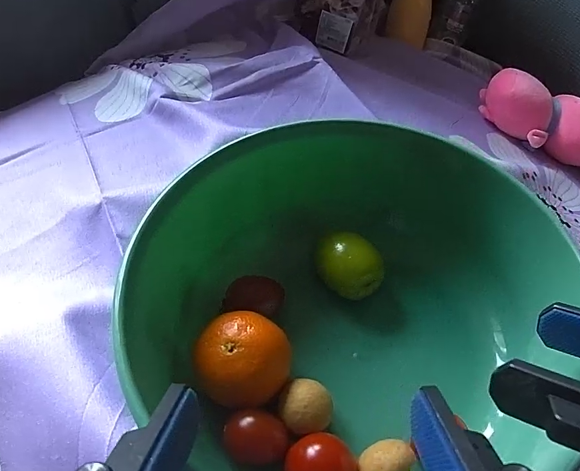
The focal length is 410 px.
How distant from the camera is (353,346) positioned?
0.690 ft

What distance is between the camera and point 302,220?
0.235 metres

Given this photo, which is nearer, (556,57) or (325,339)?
(325,339)

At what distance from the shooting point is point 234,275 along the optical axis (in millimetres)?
215

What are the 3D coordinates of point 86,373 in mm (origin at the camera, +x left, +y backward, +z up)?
(91, -157, -58)

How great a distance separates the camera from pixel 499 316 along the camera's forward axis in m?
0.206

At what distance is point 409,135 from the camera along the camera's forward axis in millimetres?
218

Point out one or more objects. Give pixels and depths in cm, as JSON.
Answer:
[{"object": "pink plush toy", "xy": [549, 118], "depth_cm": 39.9}, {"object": "green bowl", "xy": [475, 174], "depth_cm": 21.0}, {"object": "green fruit", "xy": [349, 266], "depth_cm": 21.8}]

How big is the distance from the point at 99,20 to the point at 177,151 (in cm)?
28.0

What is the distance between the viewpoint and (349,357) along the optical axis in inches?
8.09

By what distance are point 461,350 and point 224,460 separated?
14.1 cm

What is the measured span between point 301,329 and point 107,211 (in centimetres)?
14.4

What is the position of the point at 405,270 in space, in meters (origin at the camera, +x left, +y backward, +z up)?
(-0.069, -0.238, -0.020)

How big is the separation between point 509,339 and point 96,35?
1.717ft

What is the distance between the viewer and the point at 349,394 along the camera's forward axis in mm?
191

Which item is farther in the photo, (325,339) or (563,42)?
(563,42)

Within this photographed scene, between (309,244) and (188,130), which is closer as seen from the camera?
(309,244)

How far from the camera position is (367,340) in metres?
0.213
